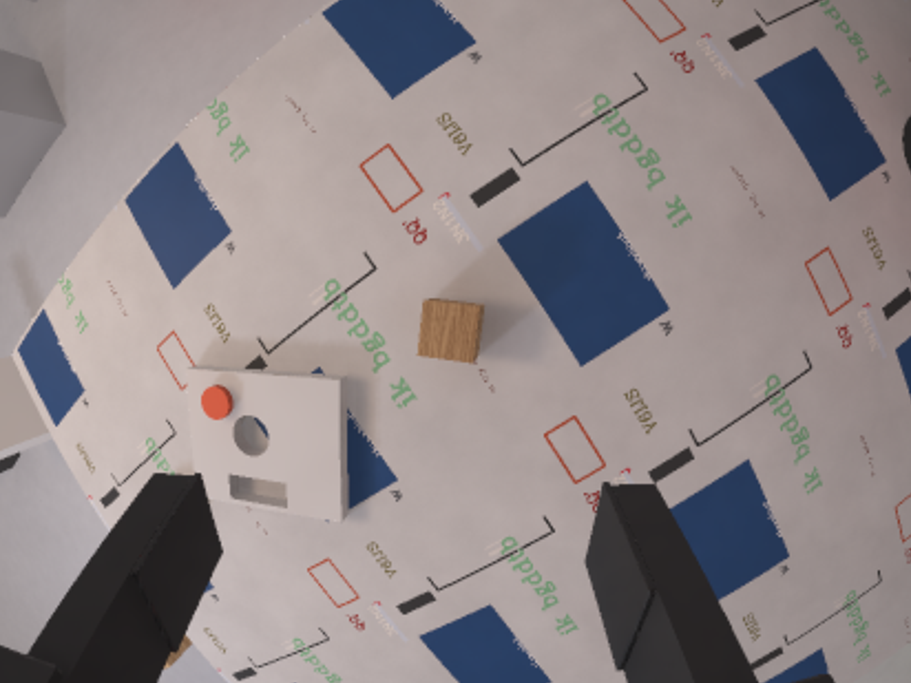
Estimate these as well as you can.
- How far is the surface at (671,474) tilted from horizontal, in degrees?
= 0
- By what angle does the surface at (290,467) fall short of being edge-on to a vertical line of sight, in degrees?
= 90
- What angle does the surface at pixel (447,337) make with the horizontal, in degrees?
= 0
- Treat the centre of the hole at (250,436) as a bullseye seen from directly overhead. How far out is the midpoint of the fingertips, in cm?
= 23.7
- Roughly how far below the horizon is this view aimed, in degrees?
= 80
